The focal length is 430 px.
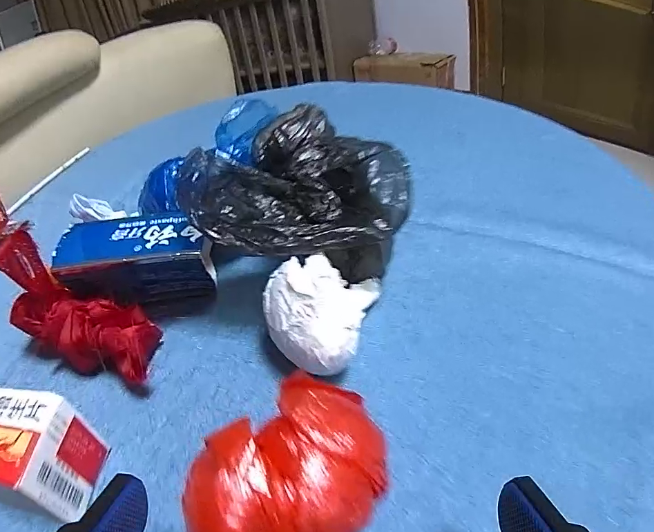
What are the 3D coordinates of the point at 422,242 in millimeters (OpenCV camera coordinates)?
(61, -16, 268)

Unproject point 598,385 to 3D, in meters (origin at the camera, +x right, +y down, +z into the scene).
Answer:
(0.129, 0.049, 0.165)

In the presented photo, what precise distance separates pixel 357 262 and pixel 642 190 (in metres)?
0.308

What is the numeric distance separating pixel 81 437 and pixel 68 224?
32.2cm

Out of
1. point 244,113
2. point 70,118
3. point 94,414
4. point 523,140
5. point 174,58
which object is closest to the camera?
point 94,414

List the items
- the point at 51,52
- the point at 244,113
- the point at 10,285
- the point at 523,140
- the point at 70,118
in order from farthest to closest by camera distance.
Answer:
the point at 70,118 > the point at 51,52 > the point at 523,140 > the point at 10,285 > the point at 244,113

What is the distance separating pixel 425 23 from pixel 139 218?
2.467 metres

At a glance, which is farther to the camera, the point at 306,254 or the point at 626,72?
the point at 626,72

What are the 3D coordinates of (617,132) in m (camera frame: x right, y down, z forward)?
(1.660, -0.874, 1.983)

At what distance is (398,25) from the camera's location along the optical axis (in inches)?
86.87

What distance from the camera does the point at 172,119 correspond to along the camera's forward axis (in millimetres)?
660

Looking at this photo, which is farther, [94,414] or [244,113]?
[244,113]

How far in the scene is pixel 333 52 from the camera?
6.192 ft

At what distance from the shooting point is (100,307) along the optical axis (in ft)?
0.663

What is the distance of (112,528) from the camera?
0.075 metres

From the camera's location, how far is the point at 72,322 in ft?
0.657

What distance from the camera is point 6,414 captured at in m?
0.138

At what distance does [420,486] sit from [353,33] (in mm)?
2297

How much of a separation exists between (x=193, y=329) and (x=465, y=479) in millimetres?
162

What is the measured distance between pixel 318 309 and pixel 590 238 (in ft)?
0.696

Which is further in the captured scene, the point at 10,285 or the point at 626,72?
the point at 626,72

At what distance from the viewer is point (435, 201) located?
309mm

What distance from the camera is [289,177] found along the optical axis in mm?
230
